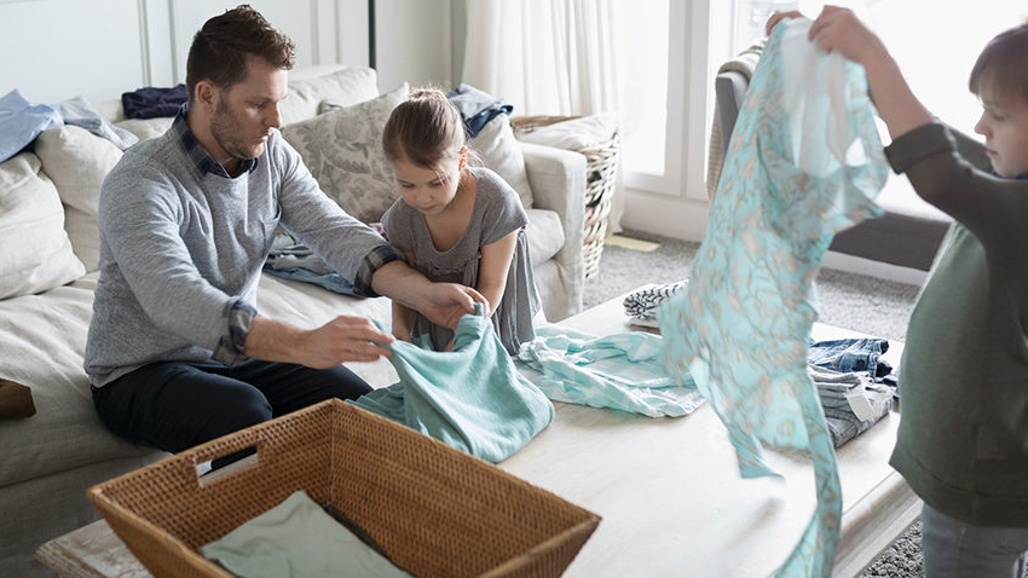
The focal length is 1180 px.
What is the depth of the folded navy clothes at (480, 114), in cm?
323.0
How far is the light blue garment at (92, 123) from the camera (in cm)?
299.0
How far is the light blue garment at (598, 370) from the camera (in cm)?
214.1
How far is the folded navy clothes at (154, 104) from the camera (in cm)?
324.0
